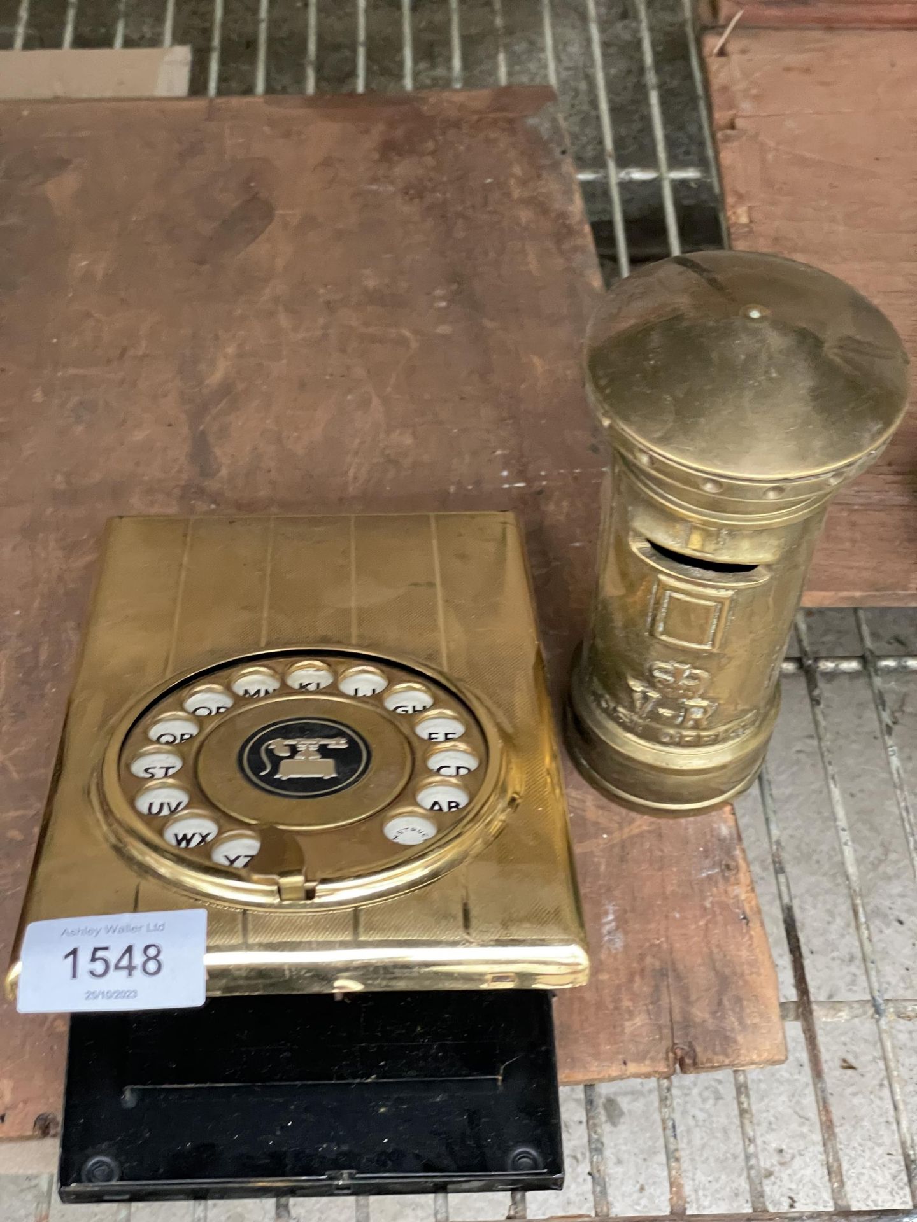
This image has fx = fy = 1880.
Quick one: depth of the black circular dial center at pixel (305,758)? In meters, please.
0.612 meters
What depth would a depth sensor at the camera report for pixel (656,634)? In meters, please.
0.621 meters
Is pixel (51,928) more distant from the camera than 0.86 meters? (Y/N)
N
